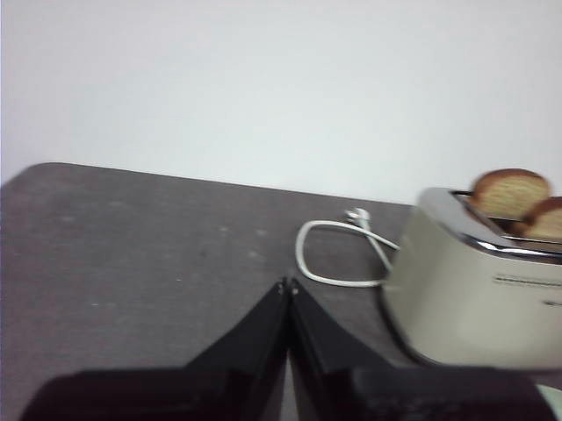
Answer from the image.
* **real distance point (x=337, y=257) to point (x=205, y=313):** 259 millimeters
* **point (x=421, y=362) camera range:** 478 millimeters
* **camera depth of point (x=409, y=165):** 890 millimeters
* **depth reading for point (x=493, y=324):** 430 millimeters
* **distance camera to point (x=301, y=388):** 99 millimeters
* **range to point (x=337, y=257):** 664 millimeters
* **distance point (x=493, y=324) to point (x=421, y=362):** 99 millimeters
